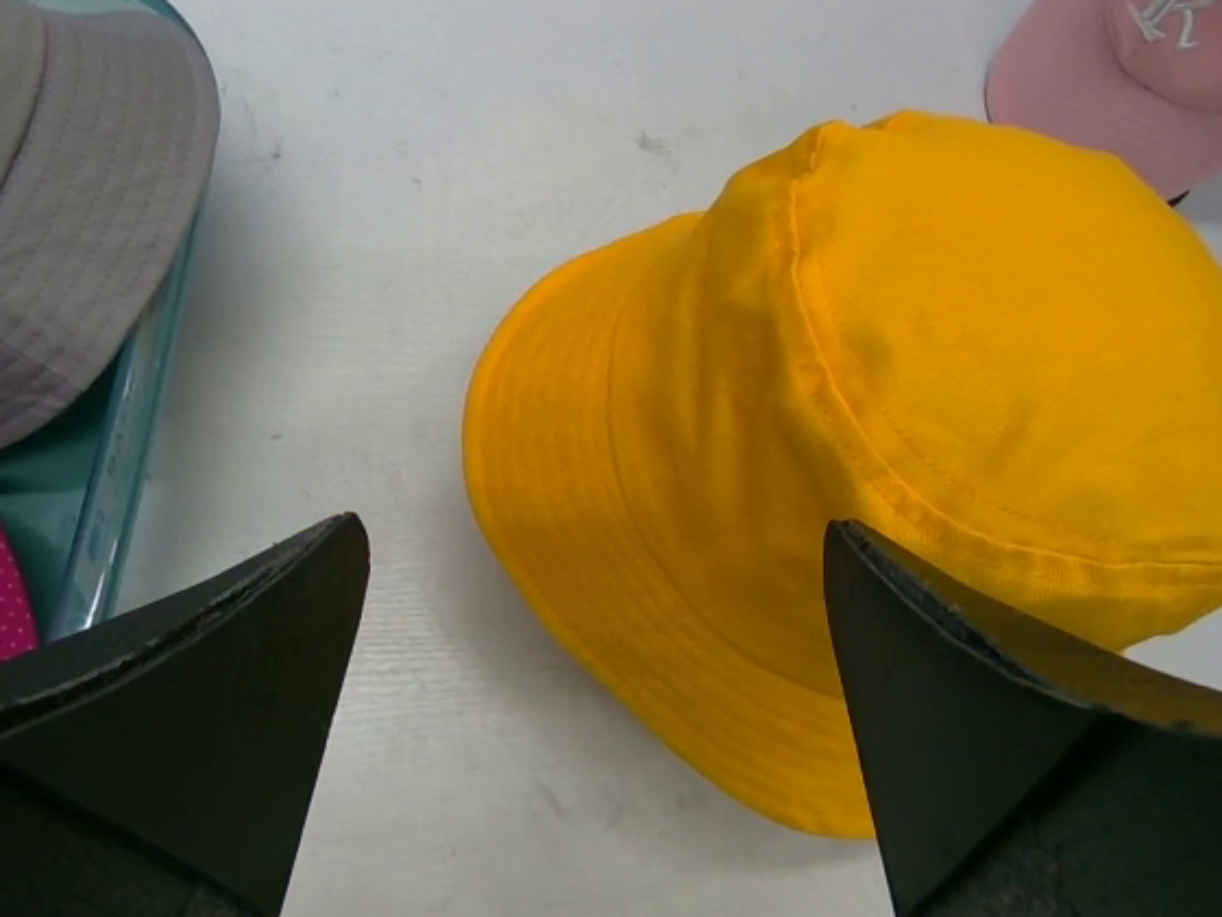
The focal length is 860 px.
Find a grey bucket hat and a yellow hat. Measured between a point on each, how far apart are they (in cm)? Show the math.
Grey bucket hat: pixel (77, 120), depth ≈ 25.9 cm
Yellow hat: pixel (933, 327), depth ≈ 17.7 cm
Offset in the image plane ≈ 24.3 cm
Depth offset = 25.9 − 17.7 = 8.2 cm
Total distance = √(offset in the image plane² + depth offset²) = √(24.3² + 8.2²) = 25.6 cm
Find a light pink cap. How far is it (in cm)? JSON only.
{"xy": [1170, 49], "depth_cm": 47.0}
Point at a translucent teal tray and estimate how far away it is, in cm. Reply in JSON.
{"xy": [62, 491], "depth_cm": 32.3}
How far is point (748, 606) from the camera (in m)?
0.22
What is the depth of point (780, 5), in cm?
53.9
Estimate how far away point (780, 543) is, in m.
0.20
